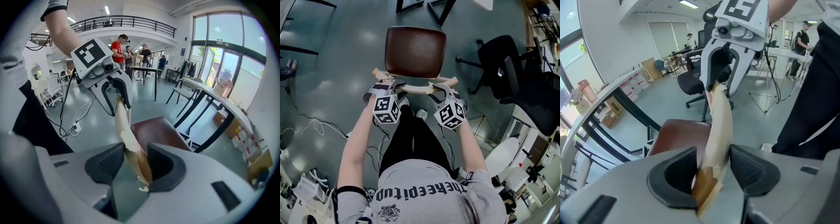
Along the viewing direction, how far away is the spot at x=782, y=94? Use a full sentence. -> Along the camera's viewing axis, the spot at x=782, y=94 is 96.7 cm out.
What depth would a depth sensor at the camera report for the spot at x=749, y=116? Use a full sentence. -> Along the camera's viewing axis, the spot at x=749, y=116 is 90.0 cm out.
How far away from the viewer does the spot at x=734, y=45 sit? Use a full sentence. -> The spot at x=734, y=45 has a depth from the camera of 12.2 cm.
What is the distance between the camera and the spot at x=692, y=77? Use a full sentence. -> The z-distance from the camera to the spot at x=692, y=77 is 92.4 cm.
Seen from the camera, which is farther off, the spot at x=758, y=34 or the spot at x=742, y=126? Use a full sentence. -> Between the spot at x=758, y=34 and the spot at x=742, y=126, the one lying at greater depth is the spot at x=742, y=126.
